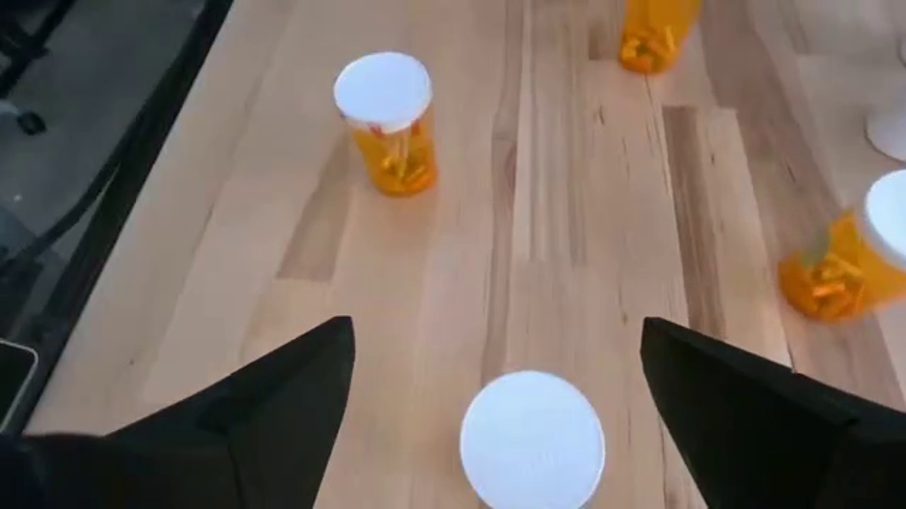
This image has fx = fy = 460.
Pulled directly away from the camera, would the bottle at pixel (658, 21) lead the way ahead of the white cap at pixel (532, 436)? Yes.
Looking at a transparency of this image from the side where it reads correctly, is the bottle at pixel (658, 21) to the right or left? Right.
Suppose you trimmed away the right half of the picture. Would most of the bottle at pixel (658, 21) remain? No.
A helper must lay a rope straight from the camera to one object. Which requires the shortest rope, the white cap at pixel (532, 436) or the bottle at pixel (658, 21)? The white cap.
